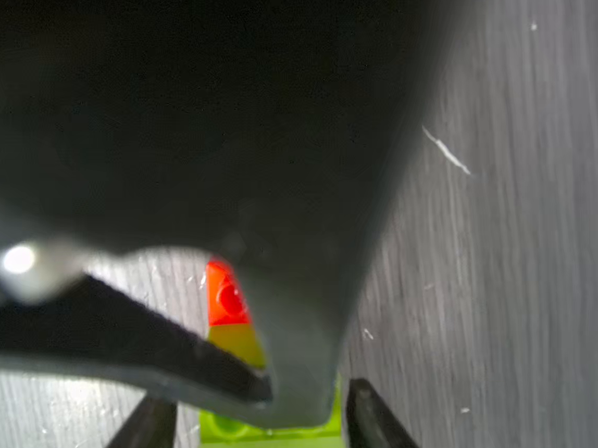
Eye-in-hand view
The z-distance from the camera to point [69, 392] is 0.11 metres.
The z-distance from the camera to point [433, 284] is 0.12 metres.
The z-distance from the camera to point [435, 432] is 0.13 metres.
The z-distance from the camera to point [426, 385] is 0.12 metres.
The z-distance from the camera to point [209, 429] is 0.07 metres.
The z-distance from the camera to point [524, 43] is 0.11 metres.
